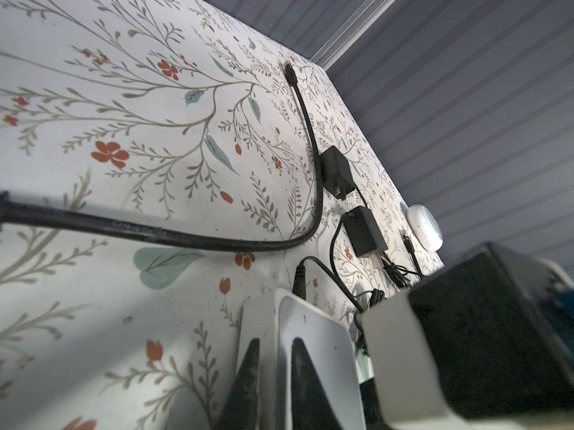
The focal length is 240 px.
Say whether the spot at pixel (259, 14) sits closer to the lens than the spot at pixel (489, 230) does. Yes or no?
yes
Depth-wise, the spot at pixel (395, 245) or the spot at pixel (139, 285): which comes first?
the spot at pixel (139, 285)
From this vantage point, how far off is the spot at pixel (79, 210)? (in centimeters) Don't use digits.
nine centimetres
How far into the scene is the spot at pixel (194, 43), counting from the camera? (in centimeters) Don't use digits.
twenty-one centimetres
What distance separates the spot at pixel (193, 272) from the camera? (in centimeters) Don't use digits.
eleven centimetres
